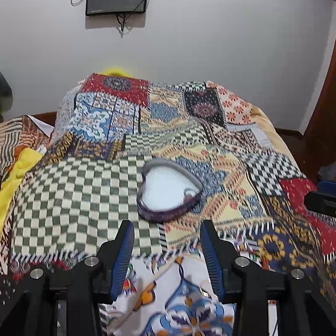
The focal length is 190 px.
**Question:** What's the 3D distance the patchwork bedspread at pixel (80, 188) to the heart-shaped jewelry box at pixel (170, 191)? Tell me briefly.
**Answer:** roughly 141 millimetres

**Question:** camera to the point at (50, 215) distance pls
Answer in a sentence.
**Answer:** I'd say 236 millimetres.

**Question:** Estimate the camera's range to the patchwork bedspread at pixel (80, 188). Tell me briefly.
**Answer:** 277 millimetres, roughly.

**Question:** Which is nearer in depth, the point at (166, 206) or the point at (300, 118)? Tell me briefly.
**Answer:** The point at (166, 206), I think.

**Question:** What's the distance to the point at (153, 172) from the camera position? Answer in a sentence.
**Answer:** The camera is 311 millimetres from the point at (153, 172).

